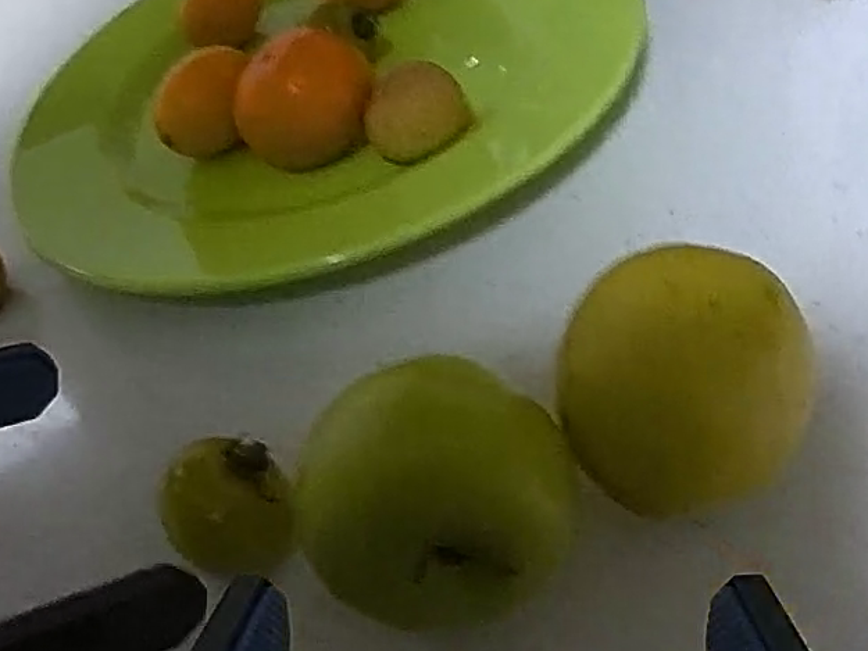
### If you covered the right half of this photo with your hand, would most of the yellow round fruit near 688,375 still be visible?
no

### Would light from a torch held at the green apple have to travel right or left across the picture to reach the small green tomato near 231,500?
left

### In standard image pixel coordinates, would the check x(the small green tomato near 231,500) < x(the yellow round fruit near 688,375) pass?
yes

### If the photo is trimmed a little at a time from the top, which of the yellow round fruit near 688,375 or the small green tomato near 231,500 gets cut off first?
the yellow round fruit

